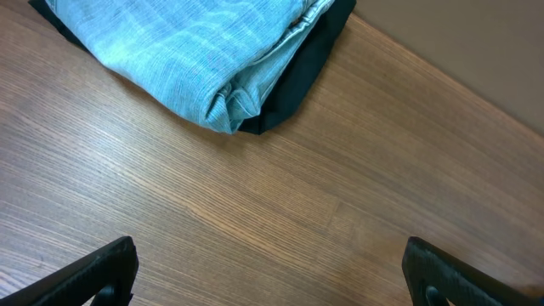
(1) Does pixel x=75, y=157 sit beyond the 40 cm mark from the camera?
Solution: No
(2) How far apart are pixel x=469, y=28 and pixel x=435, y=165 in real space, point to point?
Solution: Around 19.4 cm
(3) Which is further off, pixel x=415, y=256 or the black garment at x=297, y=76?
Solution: The black garment at x=297, y=76
